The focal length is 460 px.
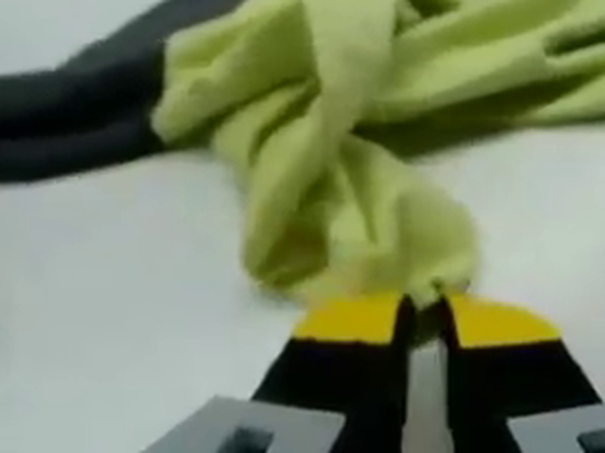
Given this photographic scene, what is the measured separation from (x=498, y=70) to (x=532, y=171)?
0.045 meters

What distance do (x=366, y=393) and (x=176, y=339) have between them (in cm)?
7.3

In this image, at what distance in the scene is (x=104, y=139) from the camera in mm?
188

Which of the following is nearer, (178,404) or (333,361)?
(333,361)

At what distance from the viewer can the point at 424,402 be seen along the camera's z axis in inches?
4.36

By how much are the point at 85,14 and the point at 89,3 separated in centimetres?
2.2

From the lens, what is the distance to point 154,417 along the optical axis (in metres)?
0.119

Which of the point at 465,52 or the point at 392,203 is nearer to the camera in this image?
the point at 392,203

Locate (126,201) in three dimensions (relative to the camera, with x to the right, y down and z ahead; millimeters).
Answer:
(-69, -6, 171)

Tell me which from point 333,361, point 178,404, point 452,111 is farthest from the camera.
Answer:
point 452,111

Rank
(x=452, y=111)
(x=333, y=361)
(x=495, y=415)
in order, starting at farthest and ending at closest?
1. (x=452, y=111)
2. (x=333, y=361)
3. (x=495, y=415)

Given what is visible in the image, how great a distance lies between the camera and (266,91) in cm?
16.1

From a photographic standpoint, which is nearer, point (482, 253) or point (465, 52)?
point (482, 253)

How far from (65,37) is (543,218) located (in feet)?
1.015

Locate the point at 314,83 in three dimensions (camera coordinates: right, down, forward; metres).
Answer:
(0.003, -0.048, 0.149)

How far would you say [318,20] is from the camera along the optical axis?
129 mm

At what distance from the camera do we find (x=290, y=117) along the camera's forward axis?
0.151 m

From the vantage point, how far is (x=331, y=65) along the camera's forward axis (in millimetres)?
128

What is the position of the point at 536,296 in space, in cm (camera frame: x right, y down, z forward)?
(6.6, 2.4, 12.2)

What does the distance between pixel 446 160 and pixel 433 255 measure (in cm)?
4.6

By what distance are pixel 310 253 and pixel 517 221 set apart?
68 mm

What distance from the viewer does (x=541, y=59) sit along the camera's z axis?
0.541 ft

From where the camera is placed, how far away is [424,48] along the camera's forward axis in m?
0.180
